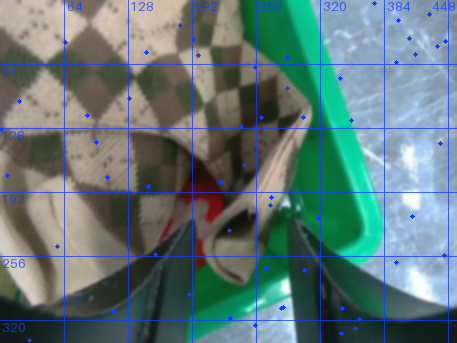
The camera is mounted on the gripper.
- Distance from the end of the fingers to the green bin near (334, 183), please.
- My estimate: 5.6cm.
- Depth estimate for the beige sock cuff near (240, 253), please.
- Roughly 16.5cm from the viewpoint.
